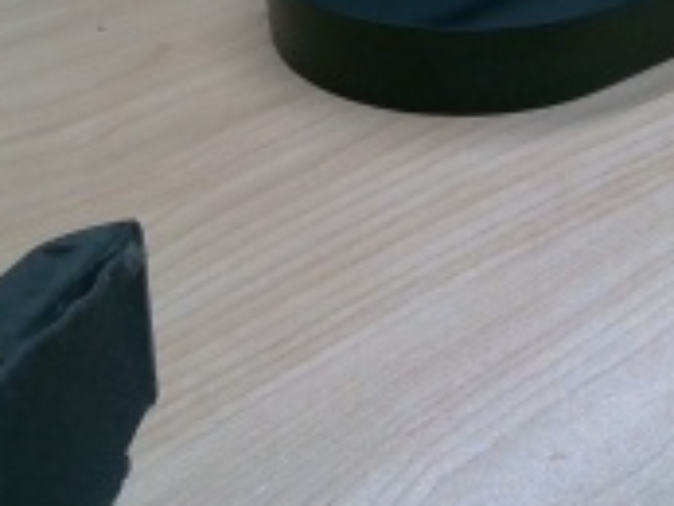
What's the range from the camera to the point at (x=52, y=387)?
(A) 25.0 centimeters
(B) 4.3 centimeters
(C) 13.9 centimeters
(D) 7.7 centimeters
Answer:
D
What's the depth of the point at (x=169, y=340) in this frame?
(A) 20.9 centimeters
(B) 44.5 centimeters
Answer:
A
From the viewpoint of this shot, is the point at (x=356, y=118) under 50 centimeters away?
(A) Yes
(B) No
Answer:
A
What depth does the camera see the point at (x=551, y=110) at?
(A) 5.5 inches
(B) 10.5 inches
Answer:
B
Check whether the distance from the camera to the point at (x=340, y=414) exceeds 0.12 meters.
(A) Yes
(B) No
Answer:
A
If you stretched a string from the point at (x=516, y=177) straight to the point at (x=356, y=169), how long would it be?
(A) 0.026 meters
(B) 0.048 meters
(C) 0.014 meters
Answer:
B
